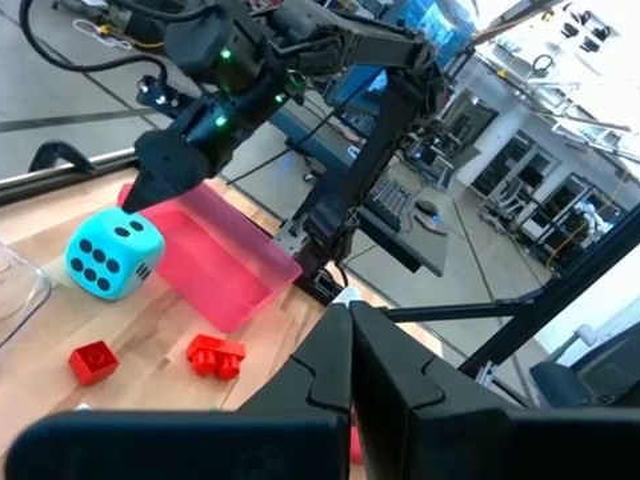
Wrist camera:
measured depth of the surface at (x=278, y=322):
67.5 cm
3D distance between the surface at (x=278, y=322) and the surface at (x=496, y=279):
383.8 cm
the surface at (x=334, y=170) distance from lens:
119.3 cm
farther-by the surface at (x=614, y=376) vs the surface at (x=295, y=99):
184.4 cm
